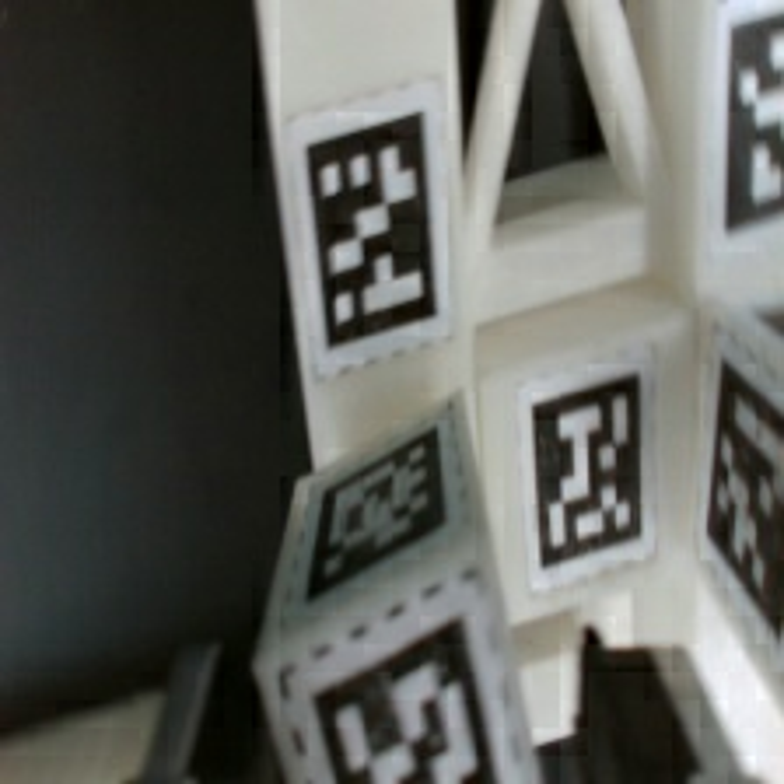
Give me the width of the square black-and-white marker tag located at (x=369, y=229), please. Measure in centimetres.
2.6
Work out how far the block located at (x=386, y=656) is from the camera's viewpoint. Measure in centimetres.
7.0
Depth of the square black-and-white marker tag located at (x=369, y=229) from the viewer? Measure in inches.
3.7
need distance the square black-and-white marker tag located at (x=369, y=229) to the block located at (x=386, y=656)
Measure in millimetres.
41
